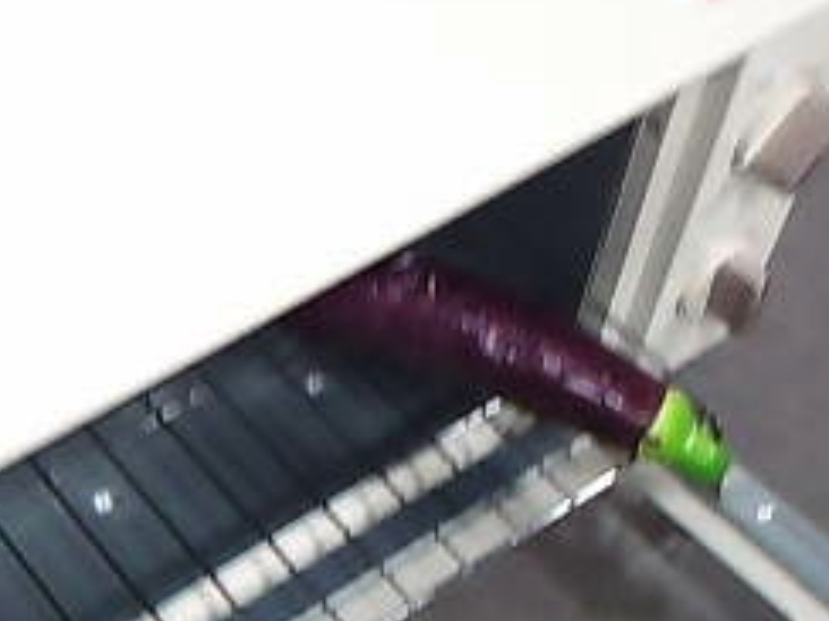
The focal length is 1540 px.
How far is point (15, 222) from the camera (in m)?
0.420
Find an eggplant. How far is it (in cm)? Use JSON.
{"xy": [409, 310], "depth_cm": 52.3}
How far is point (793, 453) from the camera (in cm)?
61.8
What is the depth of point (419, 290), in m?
0.522
